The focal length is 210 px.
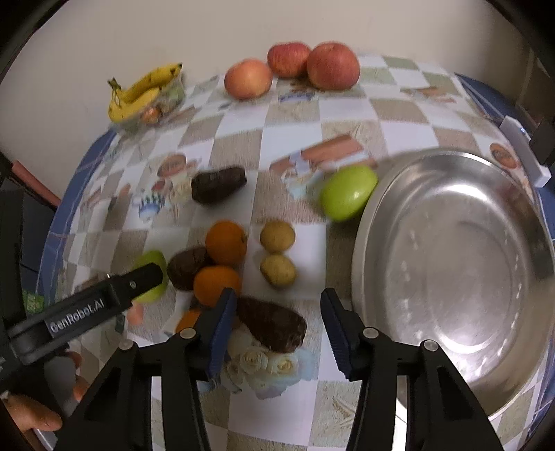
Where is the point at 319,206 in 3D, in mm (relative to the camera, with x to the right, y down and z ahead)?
(37, -27, 178)

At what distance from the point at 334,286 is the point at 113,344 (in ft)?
0.83

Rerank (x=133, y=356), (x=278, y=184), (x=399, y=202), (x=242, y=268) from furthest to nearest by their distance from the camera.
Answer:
(x=278, y=184), (x=242, y=268), (x=399, y=202), (x=133, y=356)

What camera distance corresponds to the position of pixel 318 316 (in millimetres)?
144

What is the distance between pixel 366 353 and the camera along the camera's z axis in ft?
0.23

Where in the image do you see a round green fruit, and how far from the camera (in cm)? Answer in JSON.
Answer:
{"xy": [346, 193], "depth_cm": 14.0}

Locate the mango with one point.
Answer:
(150,258)

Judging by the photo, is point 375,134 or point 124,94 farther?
point 124,94

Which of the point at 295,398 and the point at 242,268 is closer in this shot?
the point at 295,398

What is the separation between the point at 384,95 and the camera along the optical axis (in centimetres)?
21.3

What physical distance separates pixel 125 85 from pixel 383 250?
25.42 inches

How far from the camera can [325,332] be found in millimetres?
139

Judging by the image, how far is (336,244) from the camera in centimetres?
16.2

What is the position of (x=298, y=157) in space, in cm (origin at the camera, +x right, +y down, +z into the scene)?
(2.1, -8.0, 19.9)

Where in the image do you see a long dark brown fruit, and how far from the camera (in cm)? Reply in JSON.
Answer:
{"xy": [277, 322], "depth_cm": 12.4}

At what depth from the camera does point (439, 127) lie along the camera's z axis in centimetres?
16.6

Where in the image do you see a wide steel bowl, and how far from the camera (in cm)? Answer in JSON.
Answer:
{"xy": [360, 243], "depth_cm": 12.5}

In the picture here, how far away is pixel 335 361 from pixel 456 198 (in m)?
0.18

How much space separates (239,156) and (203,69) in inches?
12.89

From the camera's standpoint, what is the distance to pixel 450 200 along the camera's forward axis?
14.5cm

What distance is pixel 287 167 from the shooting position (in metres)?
0.20
